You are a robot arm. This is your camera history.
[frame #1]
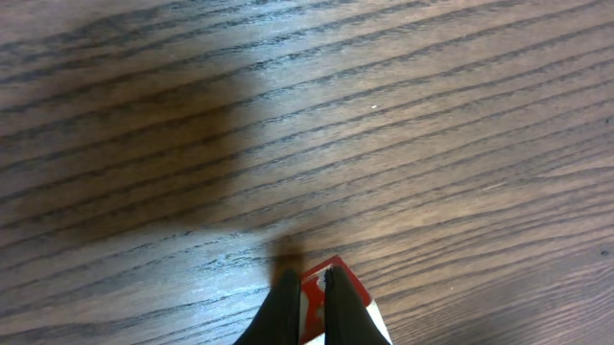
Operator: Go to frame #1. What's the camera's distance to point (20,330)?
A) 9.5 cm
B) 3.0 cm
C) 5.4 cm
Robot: A) 9.5 cm
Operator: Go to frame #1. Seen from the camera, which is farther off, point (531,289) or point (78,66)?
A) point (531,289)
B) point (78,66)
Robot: A) point (531,289)
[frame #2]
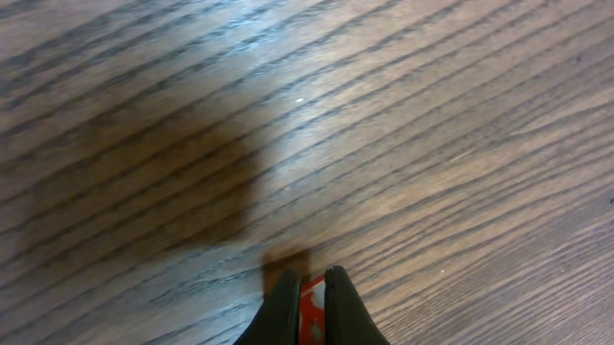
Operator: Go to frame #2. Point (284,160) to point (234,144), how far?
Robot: 1.7 cm
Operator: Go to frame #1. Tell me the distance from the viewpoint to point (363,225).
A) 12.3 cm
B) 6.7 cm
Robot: A) 12.3 cm
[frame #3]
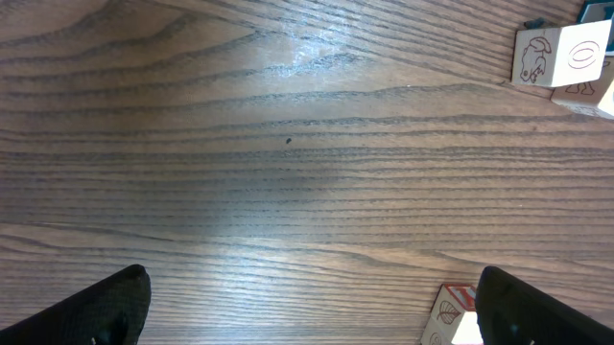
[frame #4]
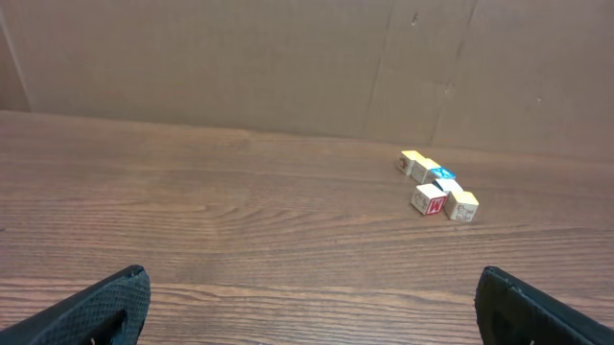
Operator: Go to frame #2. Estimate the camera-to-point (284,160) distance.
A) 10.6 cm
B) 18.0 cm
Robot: A) 10.6 cm
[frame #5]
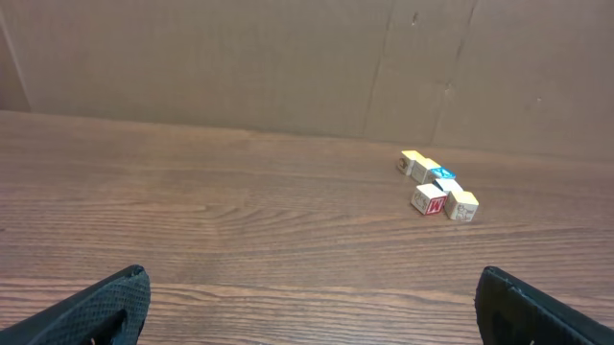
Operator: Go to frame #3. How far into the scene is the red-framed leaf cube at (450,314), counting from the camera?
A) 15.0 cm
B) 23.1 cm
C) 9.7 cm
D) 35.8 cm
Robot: B) 23.1 cm
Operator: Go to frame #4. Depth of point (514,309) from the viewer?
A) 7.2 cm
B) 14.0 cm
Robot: A) 7.2 cm
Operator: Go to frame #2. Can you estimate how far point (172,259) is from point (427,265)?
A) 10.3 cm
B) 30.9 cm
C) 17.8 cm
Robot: A) 10.3 cm
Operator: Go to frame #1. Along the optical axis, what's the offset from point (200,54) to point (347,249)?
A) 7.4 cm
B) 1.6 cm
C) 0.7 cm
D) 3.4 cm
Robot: D) 3.4 cm
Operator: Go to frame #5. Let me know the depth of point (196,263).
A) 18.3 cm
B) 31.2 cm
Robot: B) 31.2 cm
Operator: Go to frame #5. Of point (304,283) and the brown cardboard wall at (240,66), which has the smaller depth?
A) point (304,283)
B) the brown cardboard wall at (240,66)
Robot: A) point (304,283)
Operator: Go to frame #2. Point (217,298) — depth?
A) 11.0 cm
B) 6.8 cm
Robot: A) 11.0 cm
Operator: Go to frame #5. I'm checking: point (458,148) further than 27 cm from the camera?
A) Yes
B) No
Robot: A) Yes
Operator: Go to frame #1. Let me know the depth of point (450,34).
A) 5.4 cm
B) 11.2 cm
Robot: B) 11.2 cm
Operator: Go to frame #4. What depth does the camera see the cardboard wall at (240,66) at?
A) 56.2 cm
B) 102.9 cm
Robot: A) 56.2 cm
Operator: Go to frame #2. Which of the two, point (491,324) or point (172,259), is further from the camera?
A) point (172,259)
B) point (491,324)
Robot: B) point (491,324)
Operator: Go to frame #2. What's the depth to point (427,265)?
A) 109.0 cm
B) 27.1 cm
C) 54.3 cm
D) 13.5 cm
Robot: D) 13.5 cm
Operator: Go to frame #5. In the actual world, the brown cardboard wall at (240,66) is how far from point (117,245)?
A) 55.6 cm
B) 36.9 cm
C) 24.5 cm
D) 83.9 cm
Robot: B) 36.9 cm
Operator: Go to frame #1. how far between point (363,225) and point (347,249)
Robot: 1.1 cm
